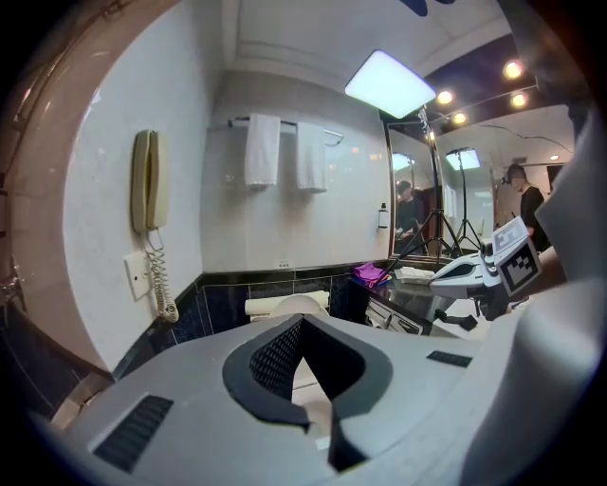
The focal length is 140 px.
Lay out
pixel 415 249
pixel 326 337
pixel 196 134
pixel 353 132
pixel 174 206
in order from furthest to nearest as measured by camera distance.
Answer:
pixel 353 132, pixel 415 249, pixel 196 134, pixel 174 206, pixel 326 337

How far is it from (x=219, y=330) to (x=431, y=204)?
1835mm

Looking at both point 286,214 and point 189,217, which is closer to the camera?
point 189,217

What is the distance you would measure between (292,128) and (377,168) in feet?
1.988

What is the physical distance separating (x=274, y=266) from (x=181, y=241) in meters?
0.426

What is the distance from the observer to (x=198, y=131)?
0.441m

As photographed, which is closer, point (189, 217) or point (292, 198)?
point (189, 217)

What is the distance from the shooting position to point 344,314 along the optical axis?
34.73 inches

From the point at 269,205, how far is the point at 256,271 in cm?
32.7

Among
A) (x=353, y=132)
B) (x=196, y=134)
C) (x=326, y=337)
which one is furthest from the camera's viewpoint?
(x=353, y=132)

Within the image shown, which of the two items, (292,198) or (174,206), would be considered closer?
(174,206)

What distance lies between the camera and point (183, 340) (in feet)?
1.101

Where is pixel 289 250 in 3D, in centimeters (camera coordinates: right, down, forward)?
(-5.4, 4.6, 72.3)

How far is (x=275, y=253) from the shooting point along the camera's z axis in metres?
0.703

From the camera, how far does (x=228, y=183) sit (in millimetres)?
599

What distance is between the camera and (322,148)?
0.626 metres

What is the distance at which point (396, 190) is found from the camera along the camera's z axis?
92.5 centimetres

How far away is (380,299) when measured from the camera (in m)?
0.609

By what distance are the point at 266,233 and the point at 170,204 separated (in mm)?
420

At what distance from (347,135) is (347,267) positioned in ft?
2.732

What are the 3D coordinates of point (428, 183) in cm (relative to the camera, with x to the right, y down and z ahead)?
(118.3, -53.2, 101.2)

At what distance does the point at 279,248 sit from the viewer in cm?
70.6

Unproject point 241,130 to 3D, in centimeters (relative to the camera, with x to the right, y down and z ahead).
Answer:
(-29.4, -55.2, 58.0)
